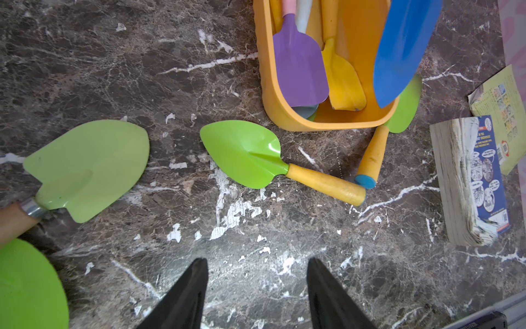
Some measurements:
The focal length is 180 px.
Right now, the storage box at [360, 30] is 30 centimetres from the gripper tips.
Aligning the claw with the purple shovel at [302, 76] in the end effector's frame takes 5 centimetres right and 8 centimetres up.
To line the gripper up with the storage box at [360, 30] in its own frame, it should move 14 centimetres right and 13 centimetres up.
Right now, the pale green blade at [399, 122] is 33 centimetres from the gripper tips.
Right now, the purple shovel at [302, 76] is 20 centimetres from the gripper tips.
